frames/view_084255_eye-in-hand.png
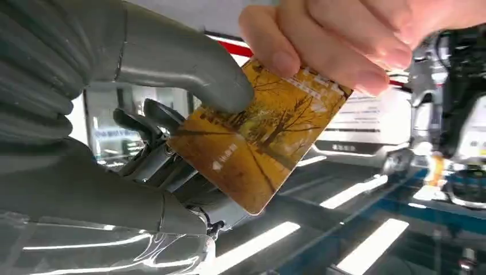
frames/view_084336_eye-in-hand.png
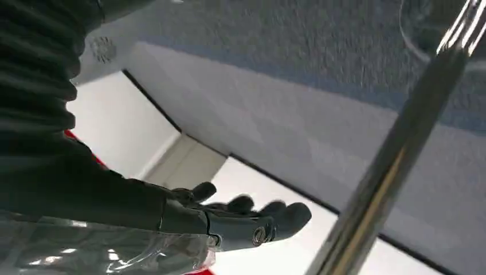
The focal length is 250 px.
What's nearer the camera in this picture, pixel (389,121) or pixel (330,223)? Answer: pixel (389,121)
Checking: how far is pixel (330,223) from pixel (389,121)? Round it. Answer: approximately 166 cm
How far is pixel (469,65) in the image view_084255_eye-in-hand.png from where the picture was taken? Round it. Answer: approximately 137 cm
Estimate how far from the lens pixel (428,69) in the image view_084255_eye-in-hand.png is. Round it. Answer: approximately 142 cm
